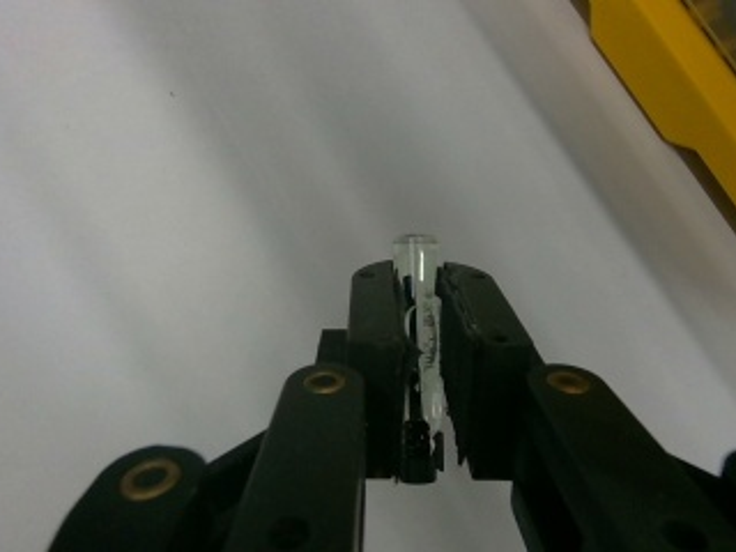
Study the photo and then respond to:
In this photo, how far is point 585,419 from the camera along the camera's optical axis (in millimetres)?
64

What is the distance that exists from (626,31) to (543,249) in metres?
0.083

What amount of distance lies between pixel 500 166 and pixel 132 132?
0.120 metres

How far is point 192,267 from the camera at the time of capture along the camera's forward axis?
150mm

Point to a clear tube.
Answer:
(419, 302)

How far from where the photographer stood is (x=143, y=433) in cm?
13.9

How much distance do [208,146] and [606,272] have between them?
13.9 centimetres

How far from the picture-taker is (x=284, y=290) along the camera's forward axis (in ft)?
0.501

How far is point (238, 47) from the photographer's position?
0.166 metres

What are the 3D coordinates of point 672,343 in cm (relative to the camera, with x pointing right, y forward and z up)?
(10.5, 16.9, -2.3)

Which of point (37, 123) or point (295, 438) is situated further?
point (37, 123)

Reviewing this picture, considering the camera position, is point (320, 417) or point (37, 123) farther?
point (37, 123)

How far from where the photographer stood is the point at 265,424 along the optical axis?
144 millimetres

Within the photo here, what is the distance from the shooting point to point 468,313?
0.283 ft

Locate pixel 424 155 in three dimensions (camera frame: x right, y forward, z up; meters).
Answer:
(0.019, 0.169, 0.041)

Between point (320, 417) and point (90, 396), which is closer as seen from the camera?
point (320, 417)

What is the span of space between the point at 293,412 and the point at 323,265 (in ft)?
0.302

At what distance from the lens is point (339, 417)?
0.066m
